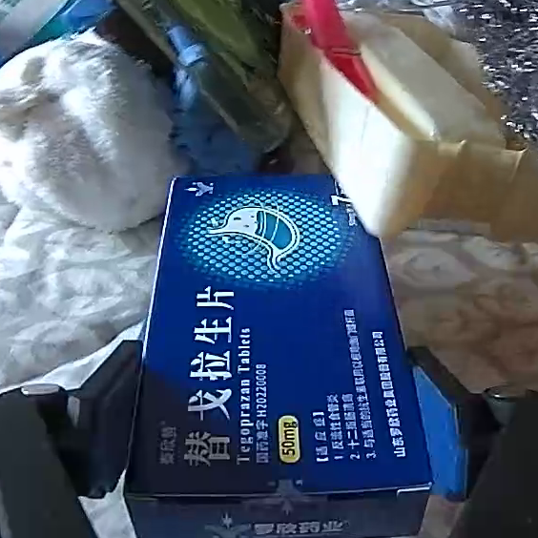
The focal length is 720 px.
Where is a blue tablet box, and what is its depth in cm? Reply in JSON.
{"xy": [275, 416], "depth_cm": 12.1}
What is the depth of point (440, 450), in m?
0.11
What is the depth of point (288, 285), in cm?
14.9
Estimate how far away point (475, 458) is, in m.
0.10
